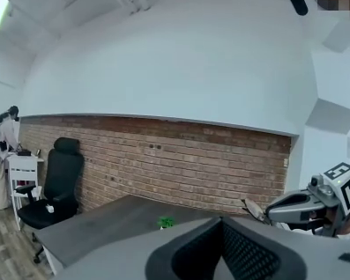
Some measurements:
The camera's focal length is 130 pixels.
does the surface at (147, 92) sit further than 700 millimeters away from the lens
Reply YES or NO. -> YES
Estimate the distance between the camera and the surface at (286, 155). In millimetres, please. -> 770 millimeters
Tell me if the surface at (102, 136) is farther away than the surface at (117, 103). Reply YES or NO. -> YES
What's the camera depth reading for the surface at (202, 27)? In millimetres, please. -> 1030 millimeters
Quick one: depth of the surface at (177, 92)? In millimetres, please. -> 998 millimeters
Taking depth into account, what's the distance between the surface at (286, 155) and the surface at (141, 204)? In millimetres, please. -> 1201 millimeters
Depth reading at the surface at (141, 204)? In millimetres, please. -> 984 millimeters
